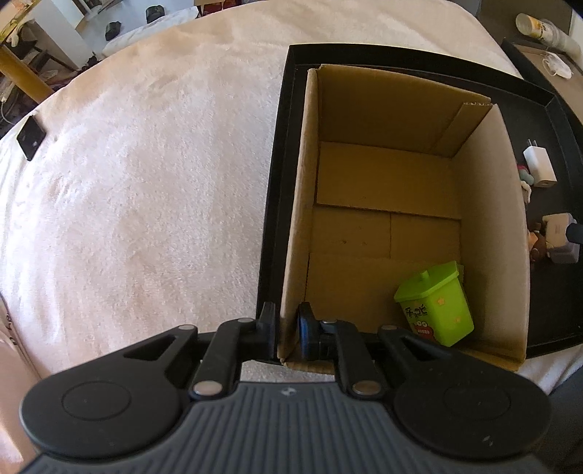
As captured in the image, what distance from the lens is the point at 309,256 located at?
22.4 cm

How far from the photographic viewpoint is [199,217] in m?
0.255

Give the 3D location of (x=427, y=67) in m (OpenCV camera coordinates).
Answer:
(0.183, -0.233, 0.260)

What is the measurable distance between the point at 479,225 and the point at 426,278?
0.070 meters

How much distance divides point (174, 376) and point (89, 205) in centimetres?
32.8

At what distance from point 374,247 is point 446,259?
0.228 ft

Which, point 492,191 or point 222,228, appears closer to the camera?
point 492,191

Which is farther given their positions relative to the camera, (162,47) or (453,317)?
(162,47)

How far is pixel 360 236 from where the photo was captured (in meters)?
0.223

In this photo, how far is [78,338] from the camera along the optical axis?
23.6 cm

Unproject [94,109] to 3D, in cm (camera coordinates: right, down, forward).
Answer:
(-33.6, -23.7, 33.8)

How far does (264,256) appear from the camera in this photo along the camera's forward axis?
22.4cm

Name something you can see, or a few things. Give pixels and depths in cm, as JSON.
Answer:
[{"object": "corrugated cardboard box", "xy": [485, 226], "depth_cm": 17.2}]

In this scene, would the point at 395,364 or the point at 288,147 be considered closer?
the point at 395,364

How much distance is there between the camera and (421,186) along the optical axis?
22.3 cm

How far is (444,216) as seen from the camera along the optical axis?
8.49 inches

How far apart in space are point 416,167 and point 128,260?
0.303m

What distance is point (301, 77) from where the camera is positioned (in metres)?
0.288
